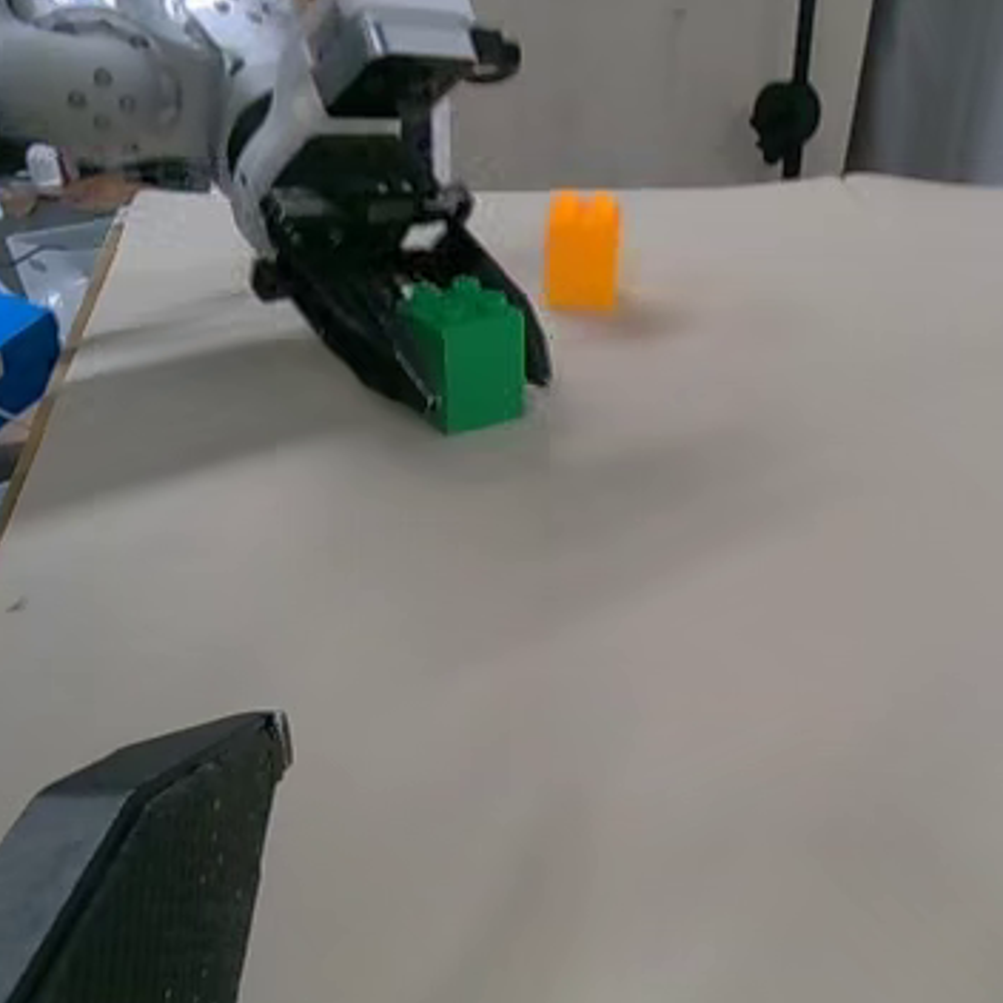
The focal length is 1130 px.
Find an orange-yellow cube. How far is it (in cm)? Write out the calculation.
Location: (588, 223)
Endpoints: (578, 308), (585, 197)
Apparent size = √((585 - 578)² + (308 - 197)²) = 111 px
True size ≈ 4.5 cm
Depth = focal length × true size / apparent size = 1130 × 4.5 / 111 = 45.8 cm
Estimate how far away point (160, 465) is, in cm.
37.0
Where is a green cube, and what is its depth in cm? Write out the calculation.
Location: (465, 329)
Endpoints: (453, 283), (489, 426)
Apparent size = √((489 - 453)² + (426 - 283)²) = 147 px
True size ≈ 4.9 cm
Depth = focal length × true size / apparent size = 1130 × 4.9 / 147 = 37.7 cm
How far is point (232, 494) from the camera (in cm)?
35.7
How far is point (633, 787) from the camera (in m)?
0.250
